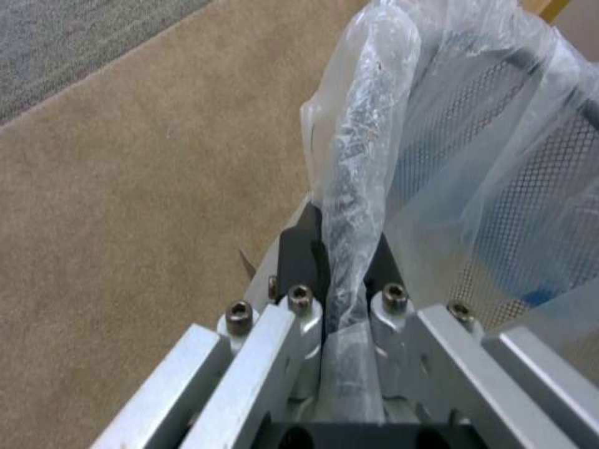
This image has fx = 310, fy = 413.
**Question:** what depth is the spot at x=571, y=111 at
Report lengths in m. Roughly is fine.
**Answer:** The camera is 0.17 m from the spot at x=571, y=111.

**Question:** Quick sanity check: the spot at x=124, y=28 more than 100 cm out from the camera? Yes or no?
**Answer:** No.

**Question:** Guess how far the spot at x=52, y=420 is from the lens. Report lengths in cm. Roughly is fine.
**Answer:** It's 35 cm away.

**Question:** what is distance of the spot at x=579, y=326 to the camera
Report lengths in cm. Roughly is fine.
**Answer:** It's 19 cm away.

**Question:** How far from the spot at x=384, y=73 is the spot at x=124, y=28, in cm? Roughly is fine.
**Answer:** Around 63 cm.

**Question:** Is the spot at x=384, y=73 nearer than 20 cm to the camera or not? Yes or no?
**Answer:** Yes.

